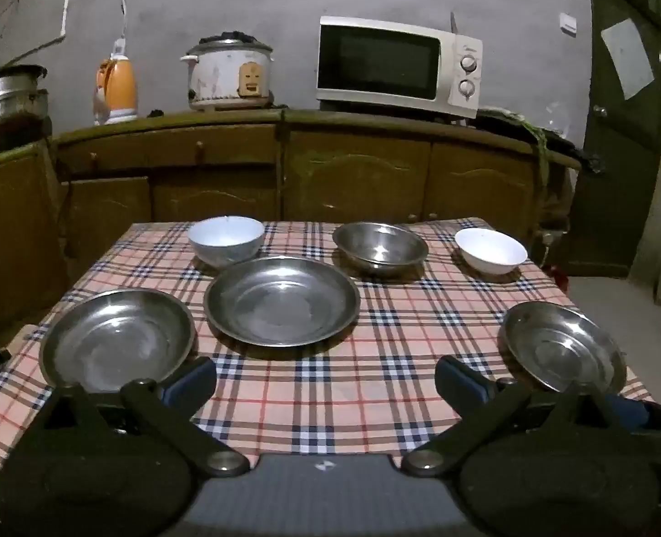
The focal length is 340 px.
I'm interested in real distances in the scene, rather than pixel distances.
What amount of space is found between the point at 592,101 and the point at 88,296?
199.2 cm

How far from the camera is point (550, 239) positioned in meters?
0.87

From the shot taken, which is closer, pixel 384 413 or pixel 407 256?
pixel 384 413

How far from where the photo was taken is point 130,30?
3.227 feet

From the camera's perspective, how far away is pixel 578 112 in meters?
1.16

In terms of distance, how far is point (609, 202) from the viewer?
1.42 metres

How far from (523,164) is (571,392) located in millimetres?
946

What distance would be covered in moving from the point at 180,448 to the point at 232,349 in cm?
34.6

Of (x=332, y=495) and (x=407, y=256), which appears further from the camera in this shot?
(x=407, y=256)

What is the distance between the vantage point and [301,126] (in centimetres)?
79.1

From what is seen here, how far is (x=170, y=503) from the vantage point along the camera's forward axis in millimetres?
42

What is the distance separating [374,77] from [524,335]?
0.73 m

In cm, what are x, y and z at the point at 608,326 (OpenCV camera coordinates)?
(132.9, 25.9, 120.0)

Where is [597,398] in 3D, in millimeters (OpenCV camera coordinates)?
(78, 37, 71)

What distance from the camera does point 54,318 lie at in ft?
1.21

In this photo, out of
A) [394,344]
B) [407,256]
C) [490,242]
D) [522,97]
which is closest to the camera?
[394,344]

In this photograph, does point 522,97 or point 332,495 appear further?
point 522,97

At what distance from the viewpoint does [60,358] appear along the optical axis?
0.31 metres

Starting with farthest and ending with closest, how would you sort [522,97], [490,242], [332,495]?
[522,97]
[490,242]
[332,495]

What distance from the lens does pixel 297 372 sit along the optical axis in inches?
14.38

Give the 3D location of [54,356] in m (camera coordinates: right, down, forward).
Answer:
(-0.337, 0.104, 0.303)

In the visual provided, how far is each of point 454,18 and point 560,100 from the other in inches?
23.93

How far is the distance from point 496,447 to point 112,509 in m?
0.07
